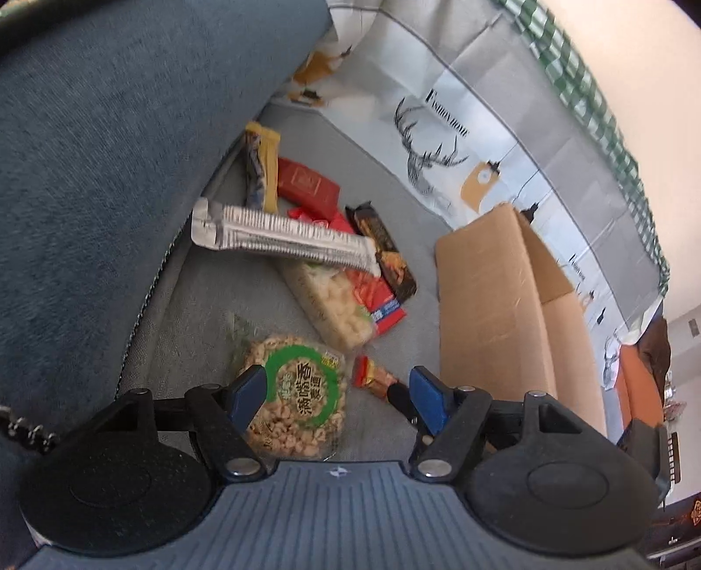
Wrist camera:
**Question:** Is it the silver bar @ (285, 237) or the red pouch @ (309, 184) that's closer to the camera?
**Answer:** silver bar

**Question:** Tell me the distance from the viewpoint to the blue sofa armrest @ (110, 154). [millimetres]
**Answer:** 64

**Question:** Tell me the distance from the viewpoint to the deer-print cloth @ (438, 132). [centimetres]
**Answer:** 55.6

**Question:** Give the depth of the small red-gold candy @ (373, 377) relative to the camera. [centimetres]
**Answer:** 26.5

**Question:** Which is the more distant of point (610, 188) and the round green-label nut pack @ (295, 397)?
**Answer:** point (610, 188)

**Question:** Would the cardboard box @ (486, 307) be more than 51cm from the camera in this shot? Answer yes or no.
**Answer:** No.

